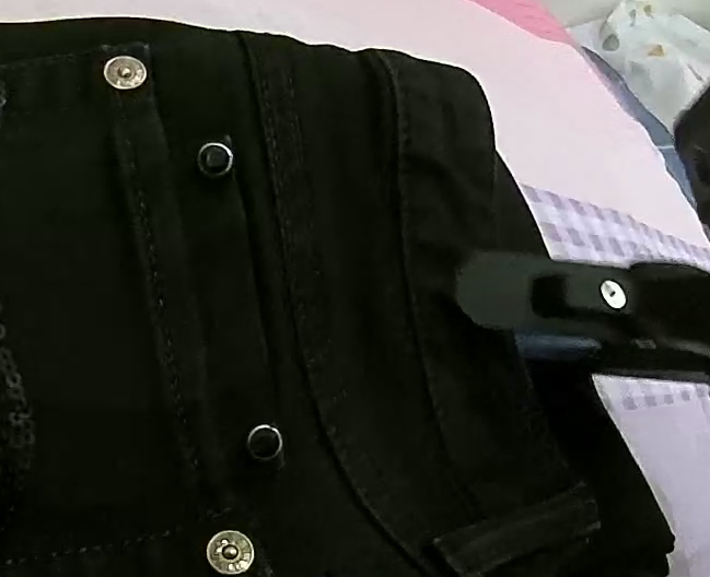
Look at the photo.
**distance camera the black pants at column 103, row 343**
Maybe 0.127 metres.

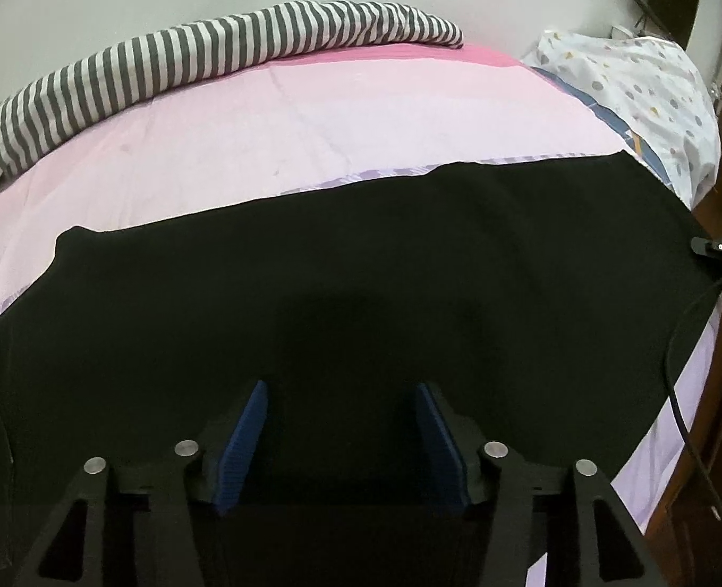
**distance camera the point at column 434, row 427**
Maybe 0.093 metres.

